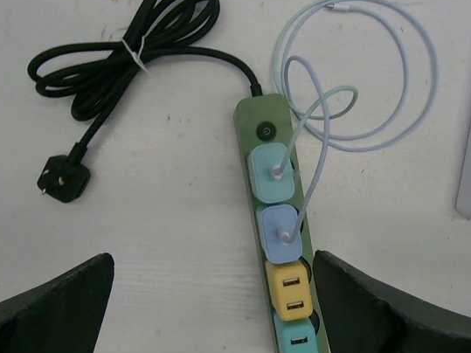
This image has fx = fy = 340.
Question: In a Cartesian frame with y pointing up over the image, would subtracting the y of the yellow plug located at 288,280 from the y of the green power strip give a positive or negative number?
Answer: positive

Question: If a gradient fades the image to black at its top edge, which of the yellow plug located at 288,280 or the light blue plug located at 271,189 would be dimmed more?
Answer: the light blue plug

